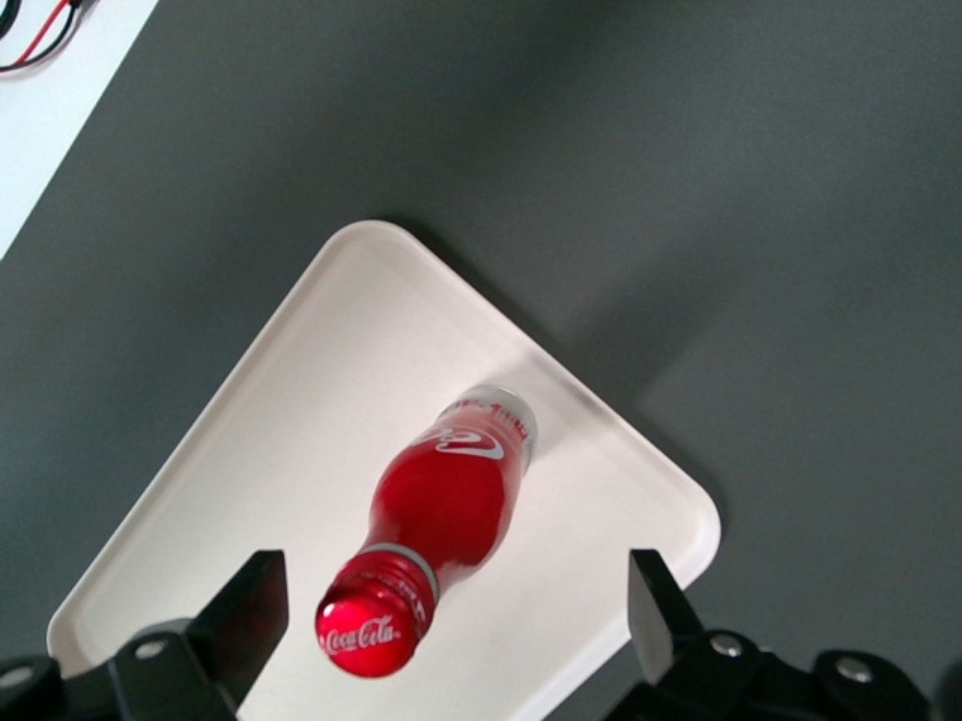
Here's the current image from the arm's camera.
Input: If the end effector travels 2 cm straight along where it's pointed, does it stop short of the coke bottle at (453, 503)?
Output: yes
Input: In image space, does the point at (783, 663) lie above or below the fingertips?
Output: below
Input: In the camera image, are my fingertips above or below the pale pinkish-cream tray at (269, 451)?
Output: below
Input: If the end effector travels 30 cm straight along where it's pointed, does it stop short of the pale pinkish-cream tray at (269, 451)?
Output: no
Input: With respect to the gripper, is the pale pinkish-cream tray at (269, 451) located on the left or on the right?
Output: left
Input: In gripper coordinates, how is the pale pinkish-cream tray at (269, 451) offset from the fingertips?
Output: left by 11.8 cm, down by 2.2 cm and forward by 17.9 cm
